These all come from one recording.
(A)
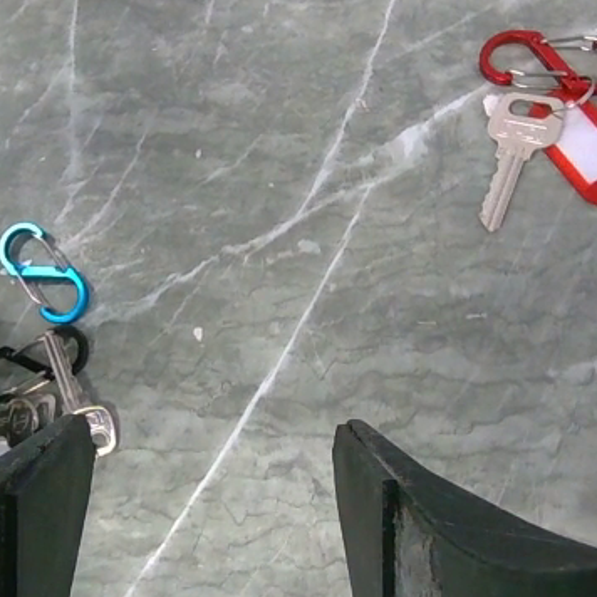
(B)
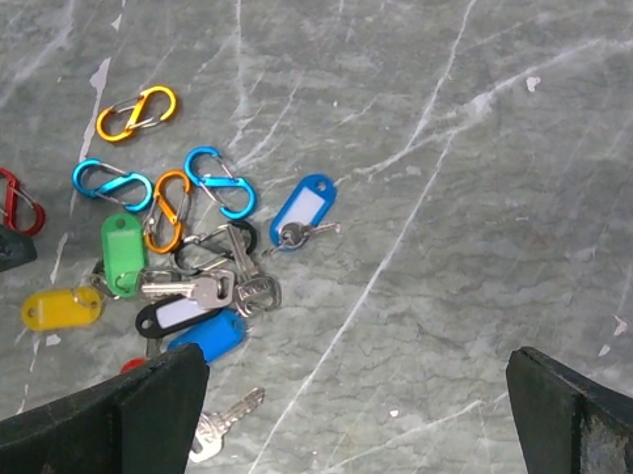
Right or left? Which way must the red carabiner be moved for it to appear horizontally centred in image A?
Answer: left
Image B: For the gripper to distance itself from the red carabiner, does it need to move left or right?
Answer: right
